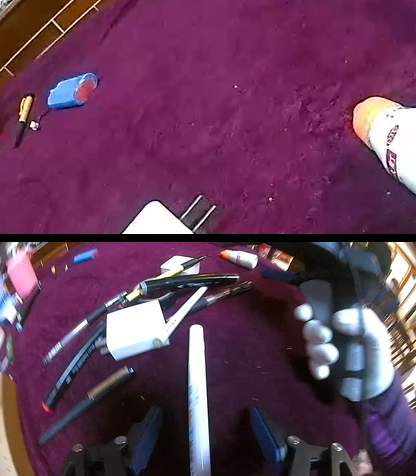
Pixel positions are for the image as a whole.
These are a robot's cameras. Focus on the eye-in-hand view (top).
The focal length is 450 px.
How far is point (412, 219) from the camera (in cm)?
15.3
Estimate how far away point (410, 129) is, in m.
0.145
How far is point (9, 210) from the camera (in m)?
0.369
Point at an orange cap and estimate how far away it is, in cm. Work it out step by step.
Location: (370, 117)
Edge pixels: (355, 133), (384, 97)
Size in pixels = √((384 − 355)² + (133 − 97)²) = 46 px
Physical size ≈ 1.9 cm
Distance = focal length × physical size / size in pixels = 450 × 1.9 / 46 = 18.6 cm
